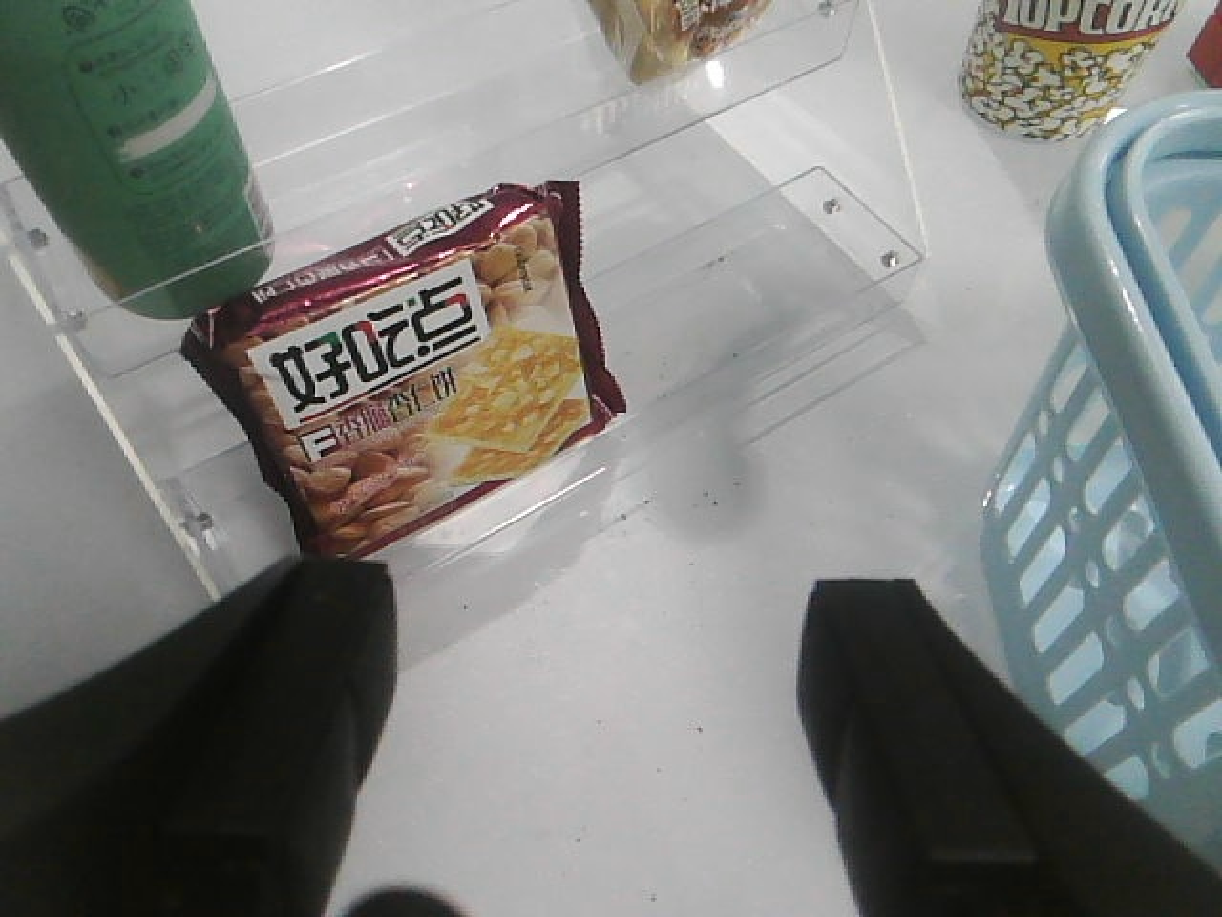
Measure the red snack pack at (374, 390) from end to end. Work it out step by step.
Physical size ≈ 13.6 cm
Edges: (255, 448), (583, 289)
Apparent size = √((583 − 255)² + (448 − 289)²) = 365 px
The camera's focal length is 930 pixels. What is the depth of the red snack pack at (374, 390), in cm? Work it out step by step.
Distance = focal length × physical size ÷ apparent size = 930 × 13.6 ÷ 365 = 34.7 cm
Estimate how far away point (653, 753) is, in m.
0.36
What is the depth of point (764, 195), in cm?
52.7
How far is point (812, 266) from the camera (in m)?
0.50
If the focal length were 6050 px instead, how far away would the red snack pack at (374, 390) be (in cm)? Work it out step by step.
Distance = focal length × physical size ÷ apparent size = 6050 × 13.6 ÷ 365 = 225.4 cm
